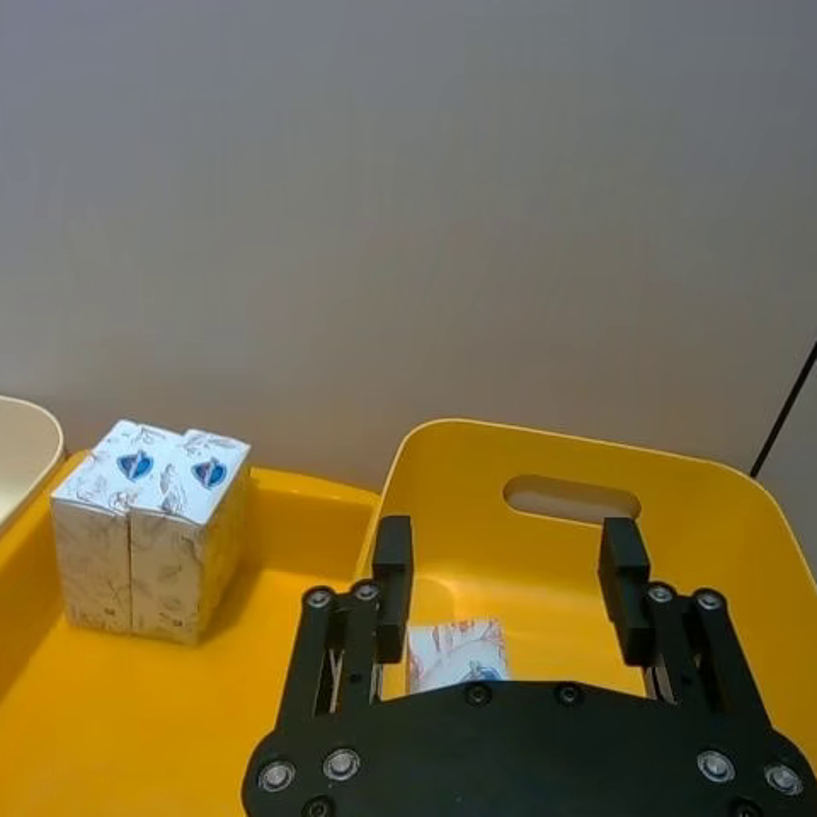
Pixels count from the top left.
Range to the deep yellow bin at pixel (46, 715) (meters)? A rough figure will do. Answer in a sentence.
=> Along the camera's viewing axis, the deep yellow bin at pixel (46, 715) is 0.32 m out.
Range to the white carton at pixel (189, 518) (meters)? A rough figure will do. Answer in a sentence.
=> Along the camera's viewing axis, the white carton at pixel (189, 518) is 0.30 m out.
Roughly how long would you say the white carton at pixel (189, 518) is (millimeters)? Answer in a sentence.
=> From one end to the other, the white carton at pixel (189, 518) is roughly 110 mm.
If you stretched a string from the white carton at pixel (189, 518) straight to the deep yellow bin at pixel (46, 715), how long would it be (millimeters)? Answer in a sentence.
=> Between the white carton at pixel (189, 518) and the deep yellow bin at pixel (46, 715), the distance is 126 mm.
